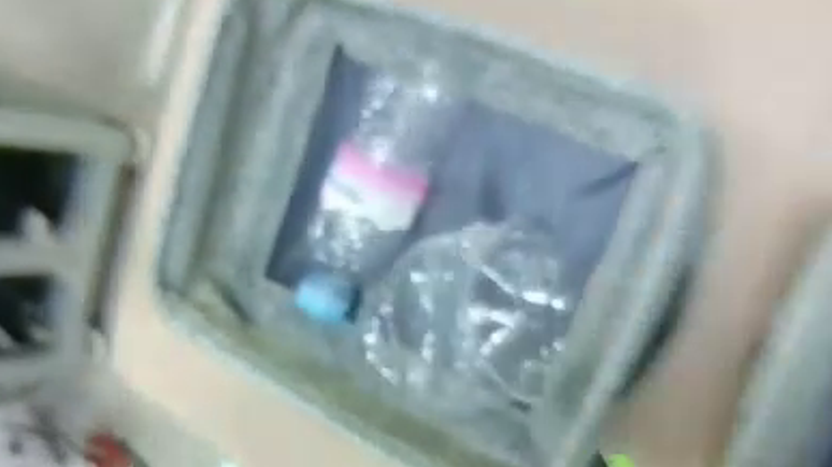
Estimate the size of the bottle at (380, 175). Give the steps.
Actual span: about 17.0 cm
Edges: (319, 319), (425, 71)
Apparent span = sqrt((425 - 319)^2 + (319 - 71)^2) = 270 px
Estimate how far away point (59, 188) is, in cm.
171.2
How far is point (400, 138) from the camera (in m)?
0.47
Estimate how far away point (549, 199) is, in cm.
42.7
